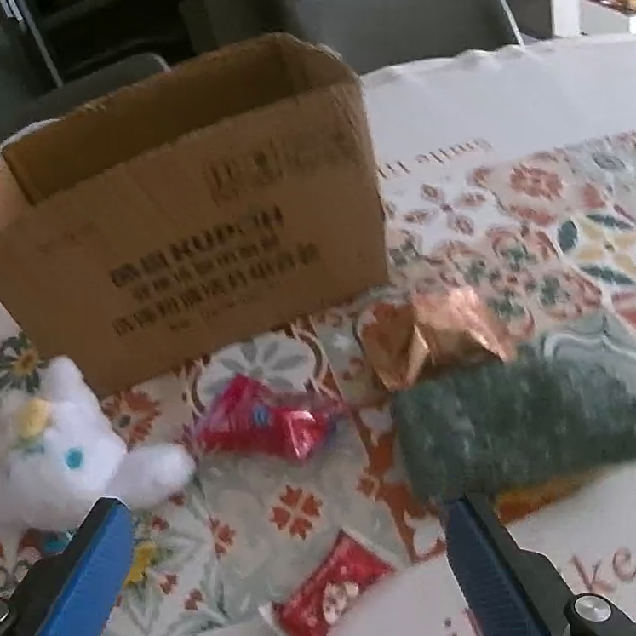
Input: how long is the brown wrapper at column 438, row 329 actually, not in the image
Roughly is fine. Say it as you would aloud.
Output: eight centimetres
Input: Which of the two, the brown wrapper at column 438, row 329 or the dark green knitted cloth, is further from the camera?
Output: the brown wrapper
